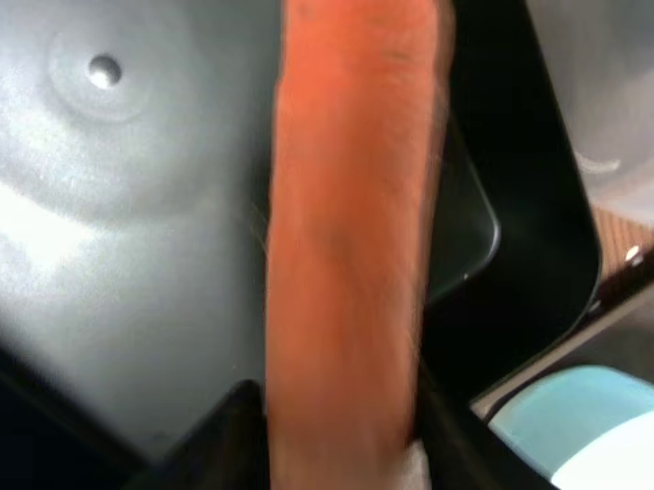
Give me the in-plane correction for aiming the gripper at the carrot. Right 4 millimetres, then up 60 millimetres.
